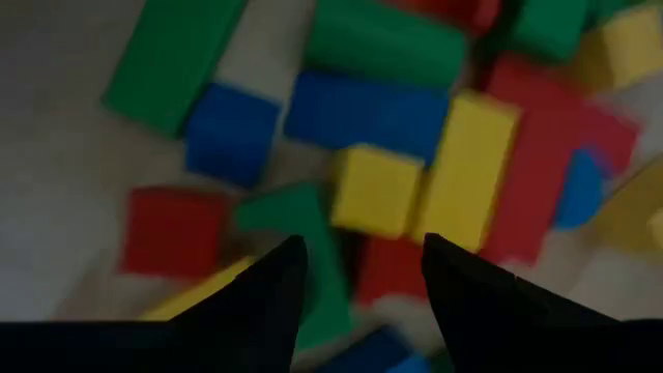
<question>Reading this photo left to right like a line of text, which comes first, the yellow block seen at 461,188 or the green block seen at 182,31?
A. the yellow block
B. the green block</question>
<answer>B</answer>
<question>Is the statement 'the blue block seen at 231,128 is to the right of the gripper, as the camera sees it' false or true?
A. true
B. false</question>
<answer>B</answer>
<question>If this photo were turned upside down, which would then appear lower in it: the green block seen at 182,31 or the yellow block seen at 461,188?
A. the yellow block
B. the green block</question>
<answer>B</answer>
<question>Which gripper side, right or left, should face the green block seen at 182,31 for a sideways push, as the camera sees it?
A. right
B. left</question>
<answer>B</answer>
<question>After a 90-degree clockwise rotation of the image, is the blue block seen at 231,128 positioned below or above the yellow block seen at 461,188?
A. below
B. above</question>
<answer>B</answer>
